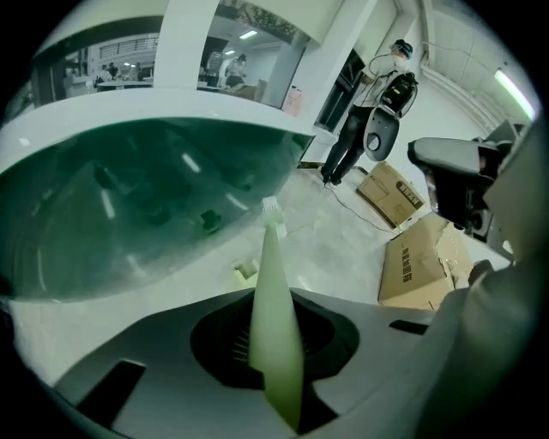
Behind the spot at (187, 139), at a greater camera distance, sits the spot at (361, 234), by 901 mm.
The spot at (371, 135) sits 826 mm from the camera.
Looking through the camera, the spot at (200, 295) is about 424 mm away.
